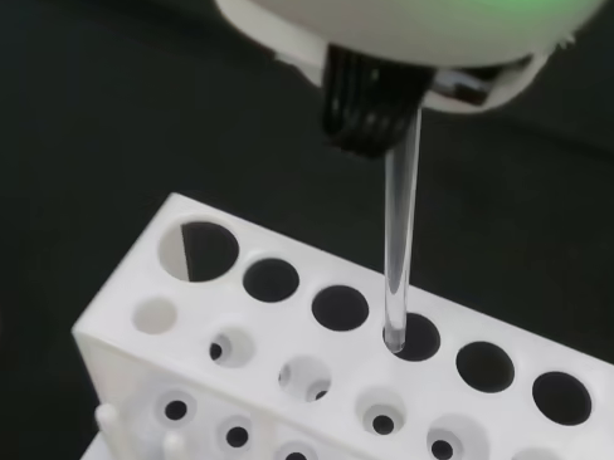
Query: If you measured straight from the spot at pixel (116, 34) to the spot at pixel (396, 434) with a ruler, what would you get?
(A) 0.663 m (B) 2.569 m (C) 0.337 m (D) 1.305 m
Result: C
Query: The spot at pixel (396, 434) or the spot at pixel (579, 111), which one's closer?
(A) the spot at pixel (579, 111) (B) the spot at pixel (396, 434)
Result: B
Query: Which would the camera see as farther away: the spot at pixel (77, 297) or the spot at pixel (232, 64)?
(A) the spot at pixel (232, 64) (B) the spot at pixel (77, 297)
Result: A
